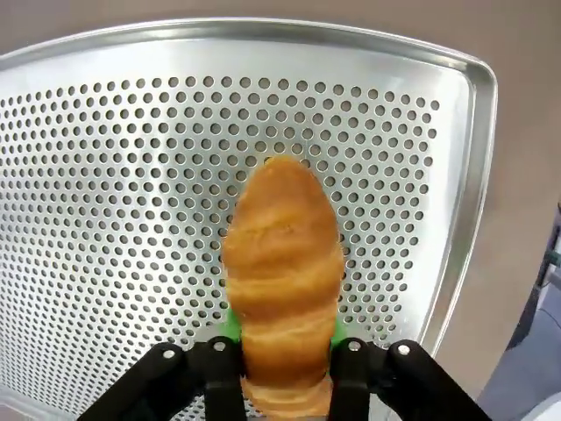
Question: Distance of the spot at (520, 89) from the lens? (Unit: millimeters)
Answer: The spot at (520, 89) sits about 131 millimeters away.

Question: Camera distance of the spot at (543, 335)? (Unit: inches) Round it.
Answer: Close to 53 inches.

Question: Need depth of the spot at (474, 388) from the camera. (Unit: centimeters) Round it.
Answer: Estimated at 20 centimeters.

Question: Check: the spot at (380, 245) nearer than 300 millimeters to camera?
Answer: Yes.

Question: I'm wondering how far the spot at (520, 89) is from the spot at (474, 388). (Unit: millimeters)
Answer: It's about 226 millimeters.

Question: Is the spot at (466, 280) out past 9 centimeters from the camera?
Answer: Yes.

